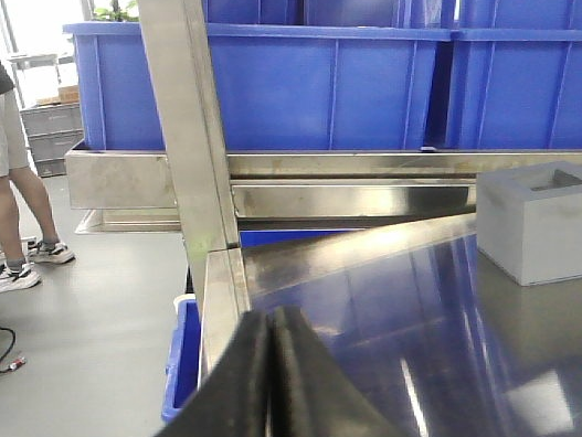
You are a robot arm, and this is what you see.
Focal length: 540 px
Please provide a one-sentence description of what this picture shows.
The picture shows a work area with a shiny metal surface, a grey box on the right, large blue bins on metal shelving behind it, and a person's legs partly visible on the left.
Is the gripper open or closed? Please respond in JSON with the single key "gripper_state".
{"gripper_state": "closed"}
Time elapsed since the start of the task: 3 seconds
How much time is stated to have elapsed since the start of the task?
3 seconds
How far from the camera would you say the point at (182, 355) is, in inches? Number only.
37.3
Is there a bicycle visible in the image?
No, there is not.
